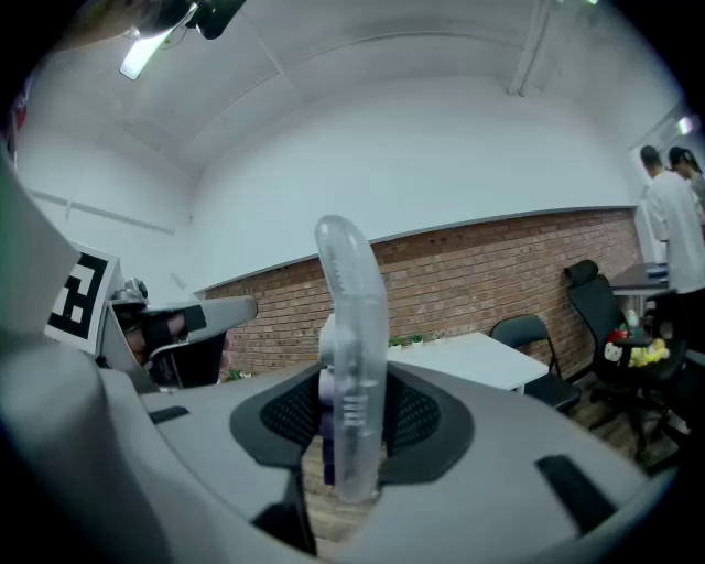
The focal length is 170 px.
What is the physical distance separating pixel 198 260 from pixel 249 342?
0.983 m

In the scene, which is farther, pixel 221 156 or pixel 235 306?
pixel 221 156

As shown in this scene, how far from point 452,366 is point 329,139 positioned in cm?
158.7

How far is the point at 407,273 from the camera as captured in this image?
101.4cm

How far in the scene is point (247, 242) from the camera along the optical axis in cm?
115.1

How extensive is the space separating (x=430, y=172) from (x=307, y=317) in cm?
127.4

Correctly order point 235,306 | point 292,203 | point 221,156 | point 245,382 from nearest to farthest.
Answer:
point 245,382, point 235,306, point 292,203, point 221,156

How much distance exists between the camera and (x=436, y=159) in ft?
2.836

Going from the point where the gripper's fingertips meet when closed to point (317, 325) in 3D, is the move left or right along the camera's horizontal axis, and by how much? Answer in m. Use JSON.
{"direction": "left", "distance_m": 0.239}

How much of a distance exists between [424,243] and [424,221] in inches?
6.56

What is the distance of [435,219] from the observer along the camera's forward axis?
33.75 inches

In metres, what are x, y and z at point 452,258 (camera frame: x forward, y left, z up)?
(0.946, -0.622, 0.139)

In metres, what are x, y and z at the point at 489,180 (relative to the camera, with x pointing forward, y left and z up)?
(0.777, -0.863, 0.633)

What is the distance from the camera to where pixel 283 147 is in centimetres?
110.4

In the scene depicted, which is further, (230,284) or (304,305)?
(230,284)

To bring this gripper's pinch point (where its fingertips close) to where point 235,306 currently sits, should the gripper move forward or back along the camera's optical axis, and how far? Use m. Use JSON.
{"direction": "forward", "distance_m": 0.019}

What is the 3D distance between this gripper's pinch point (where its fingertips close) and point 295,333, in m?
1.211

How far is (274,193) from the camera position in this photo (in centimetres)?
109.8

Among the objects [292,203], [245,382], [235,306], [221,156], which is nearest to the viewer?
[245,382]

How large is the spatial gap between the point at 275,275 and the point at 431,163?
4.518 ft

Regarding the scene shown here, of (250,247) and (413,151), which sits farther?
(250,247)

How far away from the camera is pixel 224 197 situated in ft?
4.055

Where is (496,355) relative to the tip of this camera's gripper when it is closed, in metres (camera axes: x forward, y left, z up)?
(0.416, -0.595, -0.253)

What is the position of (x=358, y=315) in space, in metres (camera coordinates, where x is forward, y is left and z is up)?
(0.087, -0.003, -0.019)

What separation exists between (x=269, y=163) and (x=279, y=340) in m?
1.452

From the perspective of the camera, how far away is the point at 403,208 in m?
0.903

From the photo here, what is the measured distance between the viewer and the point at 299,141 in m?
1.080
